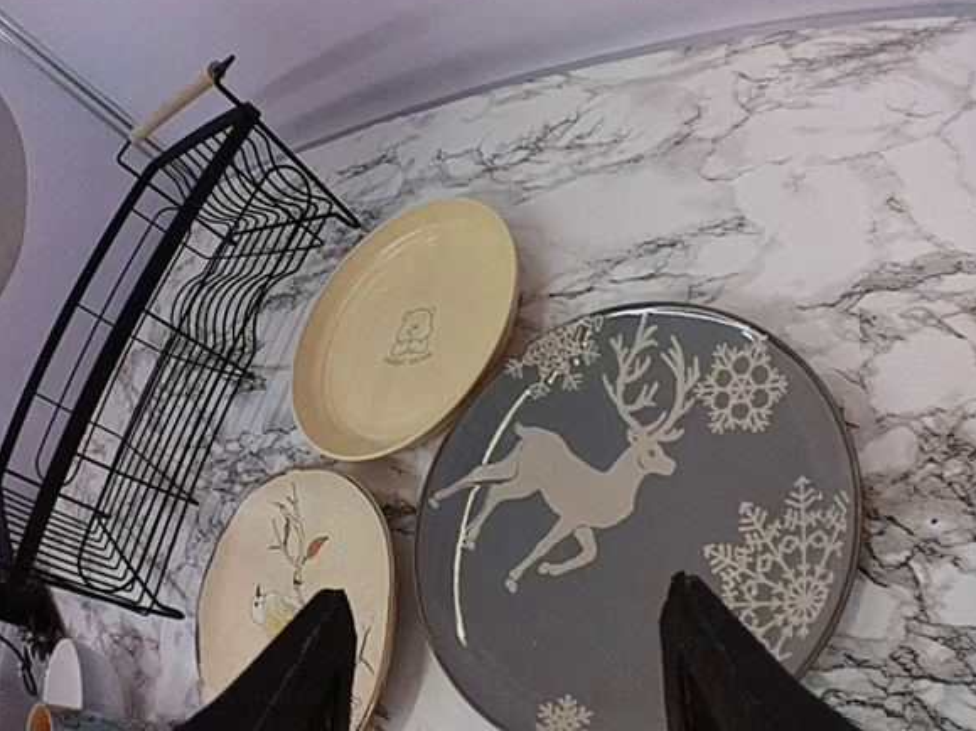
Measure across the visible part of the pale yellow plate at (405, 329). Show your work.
Actual size ≈ 19.5 cm
Opposite edges: (317, 449), (491, 211)
Apparent size = √((491 - 317)² + (449 - 211)²) = 295 px
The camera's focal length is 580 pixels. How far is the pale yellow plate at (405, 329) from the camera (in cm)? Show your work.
Depth = focal length × actual size / apparent size = 580 × 19.5 / 295 = 38.3 cm
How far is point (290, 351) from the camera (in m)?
0.488
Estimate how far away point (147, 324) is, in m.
0.782
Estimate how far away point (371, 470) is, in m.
0.362
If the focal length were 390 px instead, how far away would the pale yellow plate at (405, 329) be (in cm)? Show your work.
Depth = focal length × actual size / apparent size = 390 × 19.5 / 295 = 25.8 cm
